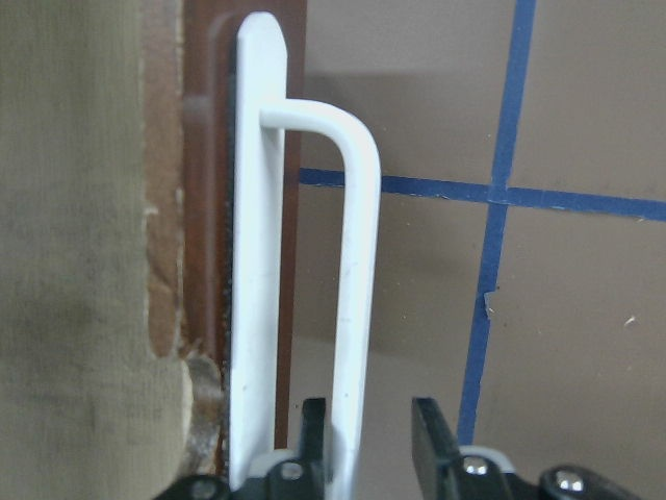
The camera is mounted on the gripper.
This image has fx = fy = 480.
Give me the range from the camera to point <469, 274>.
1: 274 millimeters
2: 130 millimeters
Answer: 1
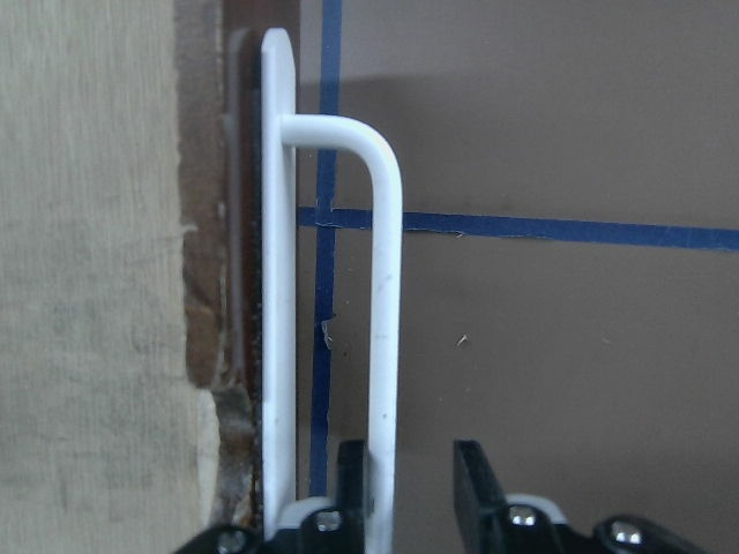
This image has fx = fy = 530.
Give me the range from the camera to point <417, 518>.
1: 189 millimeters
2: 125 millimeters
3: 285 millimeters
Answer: 3
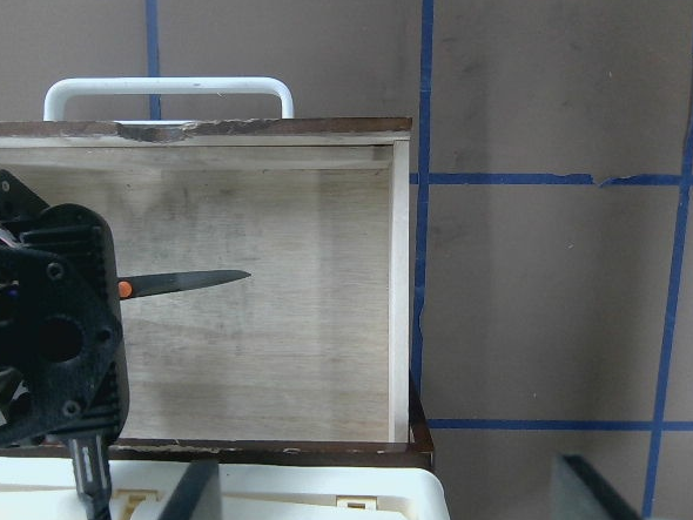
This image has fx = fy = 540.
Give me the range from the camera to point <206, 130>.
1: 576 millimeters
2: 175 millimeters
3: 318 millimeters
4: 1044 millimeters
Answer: 3
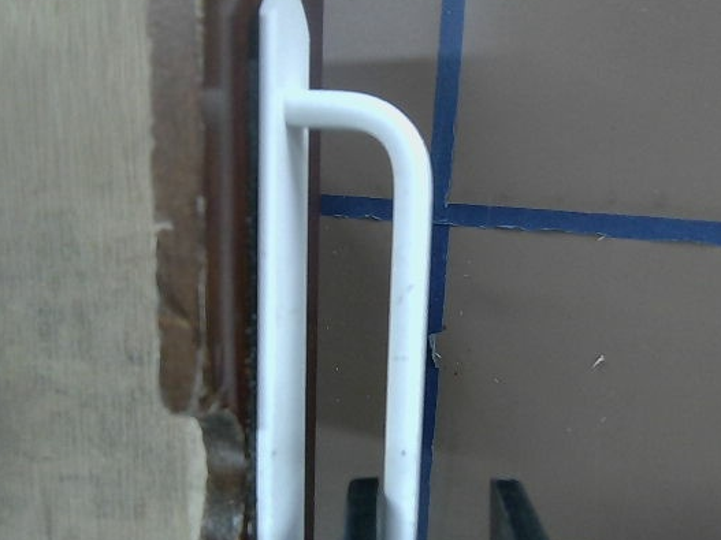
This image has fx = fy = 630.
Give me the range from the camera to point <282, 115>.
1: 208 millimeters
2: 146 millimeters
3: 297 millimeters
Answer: 2
